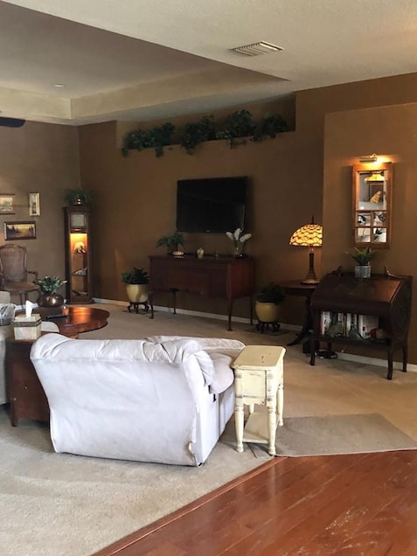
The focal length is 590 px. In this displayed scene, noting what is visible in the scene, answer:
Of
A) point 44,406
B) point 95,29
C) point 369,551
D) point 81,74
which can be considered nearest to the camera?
point 369,551

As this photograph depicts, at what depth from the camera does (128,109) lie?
805 cm

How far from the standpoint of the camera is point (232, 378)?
3.69 meters

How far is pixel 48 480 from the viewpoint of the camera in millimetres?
3372

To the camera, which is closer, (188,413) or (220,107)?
(188,413)

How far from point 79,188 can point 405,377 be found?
20.4ft

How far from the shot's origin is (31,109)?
841 centimetres

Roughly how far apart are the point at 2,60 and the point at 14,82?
1218 mm

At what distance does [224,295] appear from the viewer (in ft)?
24.1

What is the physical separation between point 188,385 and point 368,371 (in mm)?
2707

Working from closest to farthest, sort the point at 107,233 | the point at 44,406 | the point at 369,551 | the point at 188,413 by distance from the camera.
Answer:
the point at 369,551 < the point at 188,413 < the point at 44,406 < the point at 107,233

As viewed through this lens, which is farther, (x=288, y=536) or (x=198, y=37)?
(x=198, y=37)

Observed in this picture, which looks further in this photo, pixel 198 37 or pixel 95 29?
pixel 95 29

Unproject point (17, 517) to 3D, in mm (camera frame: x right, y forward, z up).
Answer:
(-984, 2977, -1228)

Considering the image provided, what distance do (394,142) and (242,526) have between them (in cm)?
383

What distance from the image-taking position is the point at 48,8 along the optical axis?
12.4 ft

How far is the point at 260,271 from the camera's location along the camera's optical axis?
24.7ft

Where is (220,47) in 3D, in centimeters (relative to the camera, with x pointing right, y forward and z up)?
(10, 476, 186)

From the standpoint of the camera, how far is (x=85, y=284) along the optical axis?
935 centimetres

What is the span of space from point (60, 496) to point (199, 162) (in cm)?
561

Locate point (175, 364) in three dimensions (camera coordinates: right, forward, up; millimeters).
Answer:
(-186, 3263, -485)

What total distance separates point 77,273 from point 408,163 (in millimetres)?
5680

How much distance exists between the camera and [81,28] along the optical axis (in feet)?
17.3
